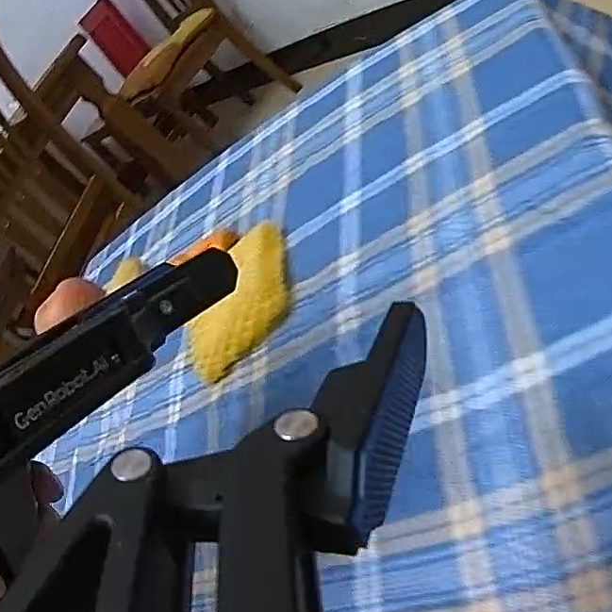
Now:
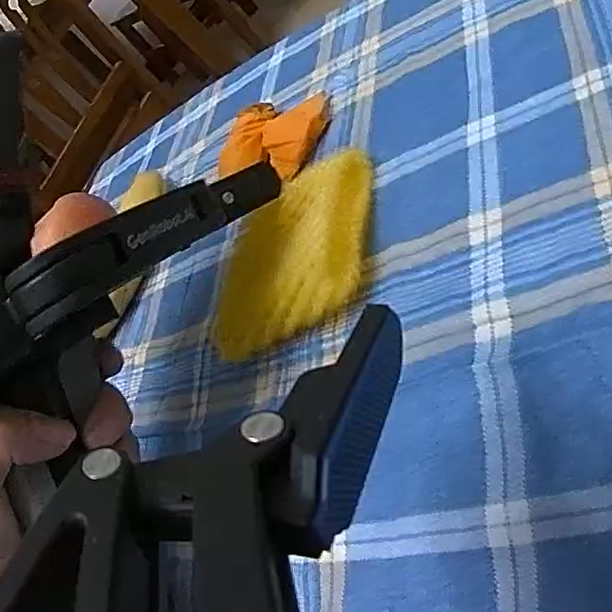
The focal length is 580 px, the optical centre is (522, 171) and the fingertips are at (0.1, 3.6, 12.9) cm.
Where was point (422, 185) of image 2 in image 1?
[316, 242]
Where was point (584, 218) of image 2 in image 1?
[403, 249]
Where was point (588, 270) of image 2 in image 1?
[402, 280]
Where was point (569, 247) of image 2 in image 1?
[393, 268]
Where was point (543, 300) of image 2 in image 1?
[376, 302]
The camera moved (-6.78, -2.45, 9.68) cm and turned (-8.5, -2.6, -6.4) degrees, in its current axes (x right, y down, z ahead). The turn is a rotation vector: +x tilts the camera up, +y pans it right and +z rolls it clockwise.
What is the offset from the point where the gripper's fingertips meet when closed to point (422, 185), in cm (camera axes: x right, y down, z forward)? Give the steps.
Match in image 1: (316, 242)
Lens distortion: too large to triangulate
Estimated depth ≈ 23.1 cm
Right of the camera = (x - centre x) * depth / focal length = (422 - 522) * 23.1 / 580 = -4.0 cm
Down from the camera = (y - centre y) * depth / focal length = (185 - 171) * 23.1 / 580 = 0.6 cm
Offset = (right, down, depth) - fingertips = (-4.0, 0.6, 23.1) - (0.1, 3.6, 12.9) = (-4.1, -3.0, 10.2) cm
Would the fingertips close on that exact spot? no
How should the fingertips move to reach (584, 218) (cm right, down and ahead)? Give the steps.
Match in image 1: (403, 249)
Lens distortion: small
With the camera's turn undone = (403, 249) rotated by (8.5, 2.6, 6.4) degrees = (428, 150)
Shift in x = 428 - 584 = -156 px
Pixels from centre = 428 - 522 = -94 px
Depth = (focal length * move right - pixels from centre * move ahead) / shift = (580 * (-6.78) - (-94) * 9.68) / (-156) = (-3932.4 - (-909.92)) / (-156) = -3022.48 / (-156) = 19.4 cm
Right of the camera = (x - centre x) * depth / focal length = (584 - 522) * 19.4 / 580 = 2.1 cm
Down from the camera = (y - centre y) * depth / focal length = (218 - 171) * 19.4 / 580 = 1.6 cm
Offset = (right, down, depth) - fingertips = (2.1, 1.6, 19.4) - (0.1, 3.6, 12.9) = (2.0, -2.0, 6.5) cm
Would the fingertips close on that exact spot? no
